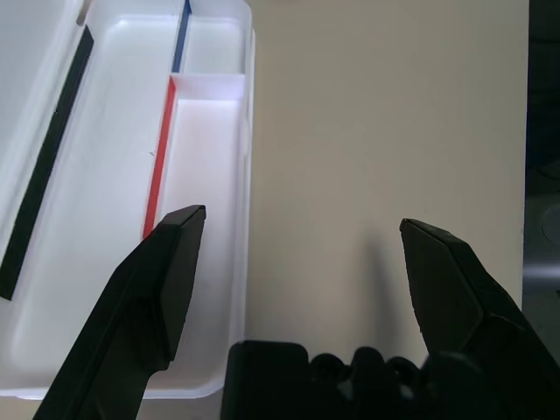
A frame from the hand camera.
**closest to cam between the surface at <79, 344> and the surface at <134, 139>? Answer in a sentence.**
Comparing how far the surface at <79, 344> and the surface at <134, 139> are from the camera, the nearer is the surface at <79, 344>.

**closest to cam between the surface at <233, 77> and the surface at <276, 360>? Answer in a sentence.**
Comparing how far the surface at <233, 77> and the surface at <276, 360> are from the camera, the nearer is the surface at <276, 360>.

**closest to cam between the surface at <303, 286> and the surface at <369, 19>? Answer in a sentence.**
Comparing how far the surface at <303, 286> and the surface at <369, 19> are from the camera, the nearer is the surface at <303, 286>.

